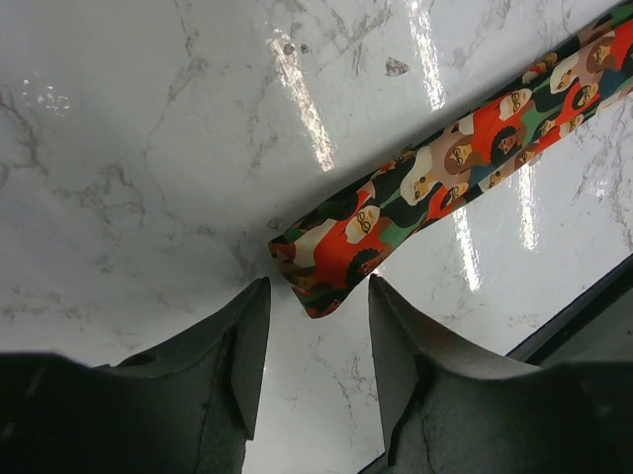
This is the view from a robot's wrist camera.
tcp to the fabric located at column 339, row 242 along the approach axis, how far
Report lengths in inches. Just the number.
0.3
Estimate the left/right move needed to align the gripper with the fabric. Report lengths in inches.
right: 0.3
